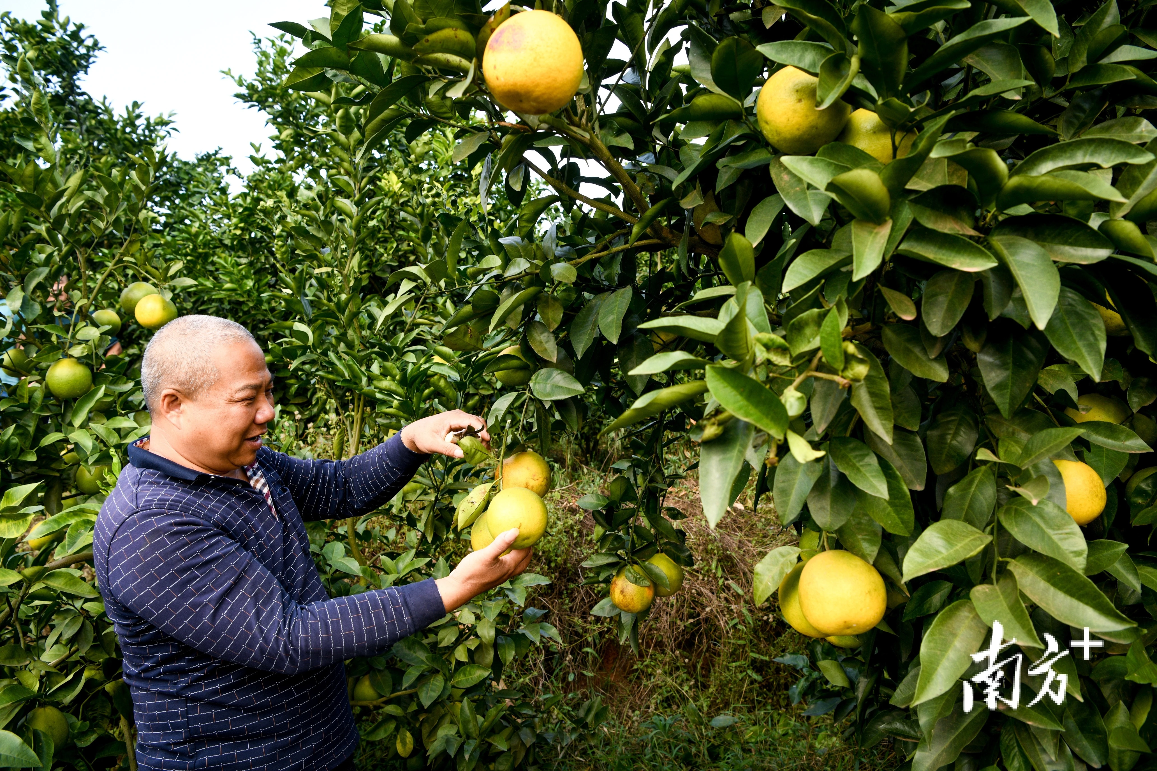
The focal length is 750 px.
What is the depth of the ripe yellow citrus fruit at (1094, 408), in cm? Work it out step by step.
Edges: (1065, 410), (1130, 411)
Real span ~ 9.4 cm
Span in the image = sqrt((1130 - 1065)**2 + (411 - 410)**2) = 65 px
Depth = focal length * real span / span in the image = 750 * 9.4 / 65 = 108.5 cm
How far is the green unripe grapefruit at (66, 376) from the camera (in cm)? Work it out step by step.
Edges: (45, 379), (92, 379)
Real span ~ 12.4 cm
Span in the image = 92 - 45 = 47 px
Depth = focal length * real span / span in the image = 750 * 12.4 / 47 = 197.9 cm
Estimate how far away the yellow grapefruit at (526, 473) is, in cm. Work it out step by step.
Edges: (494, 474), (551, 474)
Real span ~ 9.8 cm
Span in the image = 551 - 494 = 57 px
Depth = focal length * real span / span in the image = 750 * 9.8 / 57 = 128.9 cm
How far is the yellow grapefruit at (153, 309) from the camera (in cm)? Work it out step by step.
Edges: (134, 311), (177, 311)
Real span ~ 13.0 cm
Span in the image = 177 - 134 = 43 px
Depth = focal length * real span / span in the image = 750 * 13.0 / 43 = 226.7 cm
